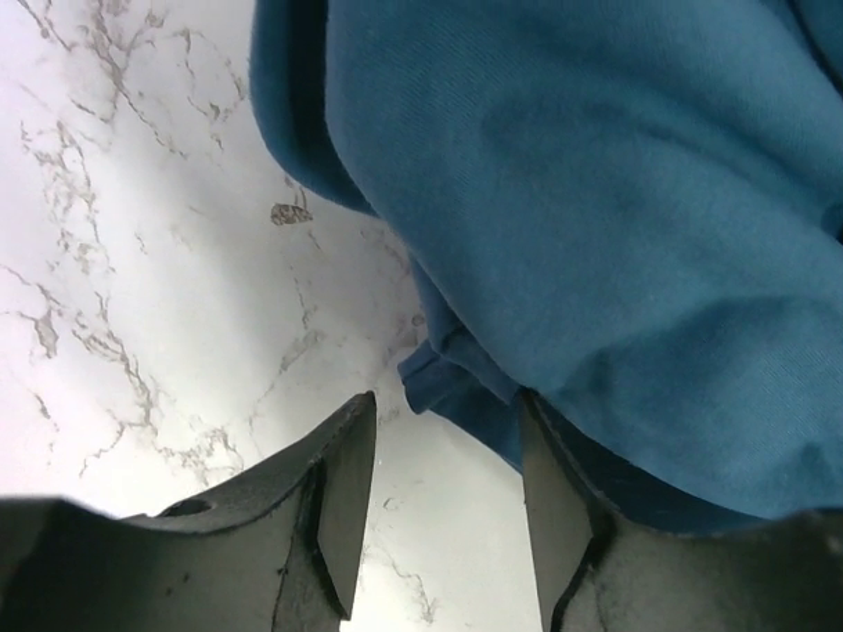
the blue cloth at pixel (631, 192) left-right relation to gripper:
right
